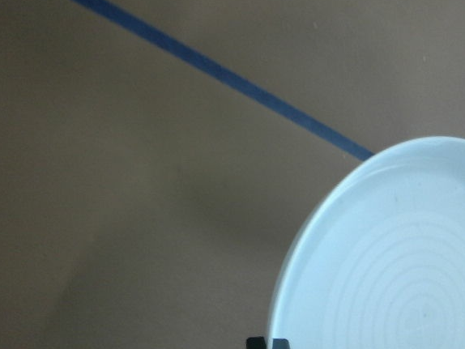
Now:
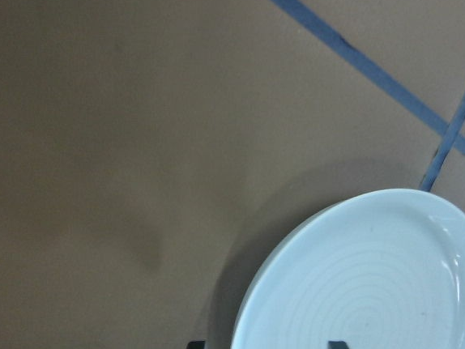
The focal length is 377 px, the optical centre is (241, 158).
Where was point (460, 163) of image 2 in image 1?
hidden
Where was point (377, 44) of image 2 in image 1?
hidden
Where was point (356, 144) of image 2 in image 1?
hidden
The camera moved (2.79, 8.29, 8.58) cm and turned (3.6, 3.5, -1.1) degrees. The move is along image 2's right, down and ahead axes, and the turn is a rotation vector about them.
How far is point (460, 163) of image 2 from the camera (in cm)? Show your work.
In image 1: hidden, so can't triangulate
Estimated depth ≈ 25.6 cm
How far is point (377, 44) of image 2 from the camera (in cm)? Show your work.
In image 1: hidden, so can't triangulate
Estimated depth ≈ 22.3 cm
